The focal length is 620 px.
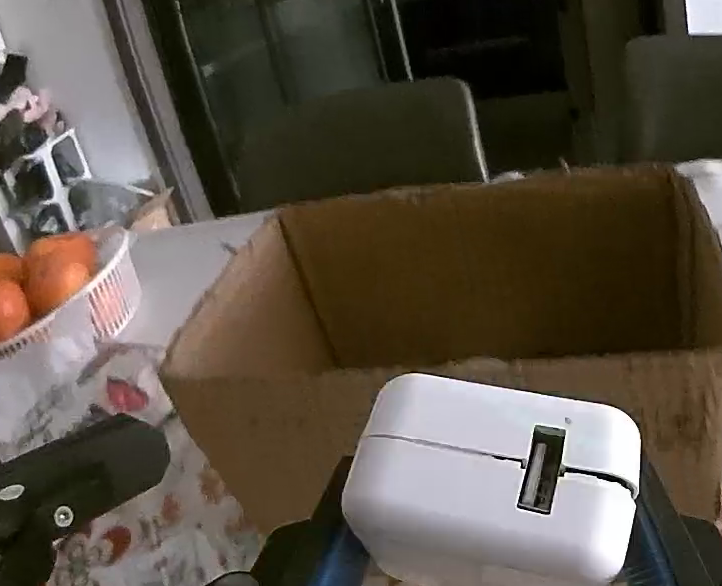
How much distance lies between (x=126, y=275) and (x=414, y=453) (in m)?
0.638

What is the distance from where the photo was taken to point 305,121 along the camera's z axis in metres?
0.816

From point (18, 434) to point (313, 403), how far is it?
312 millimetres

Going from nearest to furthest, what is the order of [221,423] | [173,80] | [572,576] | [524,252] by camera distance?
[572,576] < [221,423] < [524,252] < [173,80]

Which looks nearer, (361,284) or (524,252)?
(524,252)

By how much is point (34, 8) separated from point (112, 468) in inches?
82.60

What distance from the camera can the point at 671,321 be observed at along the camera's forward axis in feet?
1.031

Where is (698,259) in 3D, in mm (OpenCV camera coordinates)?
(149, -16, 245)

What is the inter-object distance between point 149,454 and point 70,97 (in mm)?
2031

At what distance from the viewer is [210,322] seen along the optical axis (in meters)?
0.290

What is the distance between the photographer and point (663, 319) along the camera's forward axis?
0.316 m

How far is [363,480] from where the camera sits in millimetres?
87

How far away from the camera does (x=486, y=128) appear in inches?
67.39

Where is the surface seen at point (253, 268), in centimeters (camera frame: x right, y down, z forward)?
(-5.9, -1.3, 33.1)

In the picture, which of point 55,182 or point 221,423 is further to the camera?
point 55,182

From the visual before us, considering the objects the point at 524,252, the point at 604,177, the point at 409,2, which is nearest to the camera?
the point at 604,177

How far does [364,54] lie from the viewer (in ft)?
5.192

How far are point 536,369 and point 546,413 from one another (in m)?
0.102

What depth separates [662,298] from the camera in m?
0.308

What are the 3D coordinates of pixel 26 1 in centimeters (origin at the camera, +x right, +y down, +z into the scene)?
(-116.8, -94.8, 166.8)

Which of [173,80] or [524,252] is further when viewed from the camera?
[173,80]

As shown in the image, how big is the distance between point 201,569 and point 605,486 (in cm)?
32.8

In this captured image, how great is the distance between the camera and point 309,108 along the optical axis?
813 millimetres
